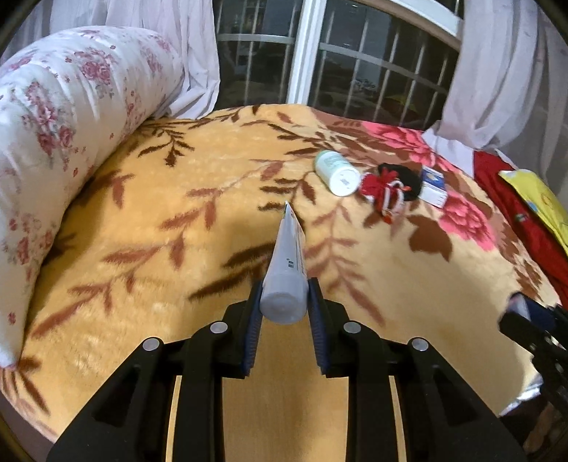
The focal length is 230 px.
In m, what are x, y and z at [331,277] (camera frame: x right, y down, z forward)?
(0.045, 0.045, 0.208)

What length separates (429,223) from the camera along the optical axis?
30.2cm

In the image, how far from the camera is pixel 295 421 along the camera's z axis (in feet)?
0.328

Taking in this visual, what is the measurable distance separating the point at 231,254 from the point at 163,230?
0.263 feet

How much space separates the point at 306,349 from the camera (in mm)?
141

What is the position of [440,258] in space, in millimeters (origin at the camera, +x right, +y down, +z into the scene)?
(216, 38, 255)

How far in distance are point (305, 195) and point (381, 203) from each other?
0.332ft

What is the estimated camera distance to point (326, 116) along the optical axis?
51.7cm

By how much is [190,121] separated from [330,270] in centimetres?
43.5

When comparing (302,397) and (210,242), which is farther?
(210,242)

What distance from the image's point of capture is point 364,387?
4.9 centimetres

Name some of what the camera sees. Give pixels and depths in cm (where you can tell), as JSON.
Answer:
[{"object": "white pill bottle", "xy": [336, 173], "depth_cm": 27.6}, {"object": "yellow floral blanket", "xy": [176, 250], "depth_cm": 19.7}, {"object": "yellow bag", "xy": [540, 214]}, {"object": "small blue-white box", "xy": [435, 186], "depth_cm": 33.0}, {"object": "rolled floral quilt", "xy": [48, 140]}, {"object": "grey-white squeeze tube", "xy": [287, 265], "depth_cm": 11.3}]

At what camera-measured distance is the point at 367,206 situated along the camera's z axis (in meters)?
0.296

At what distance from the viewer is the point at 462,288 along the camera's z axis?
21.0 cm

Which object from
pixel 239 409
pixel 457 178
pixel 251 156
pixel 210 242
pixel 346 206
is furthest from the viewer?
pixel 457 178

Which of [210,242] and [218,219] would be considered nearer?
[210,242]

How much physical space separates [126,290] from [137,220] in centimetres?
9.5

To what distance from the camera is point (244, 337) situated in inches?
2.95
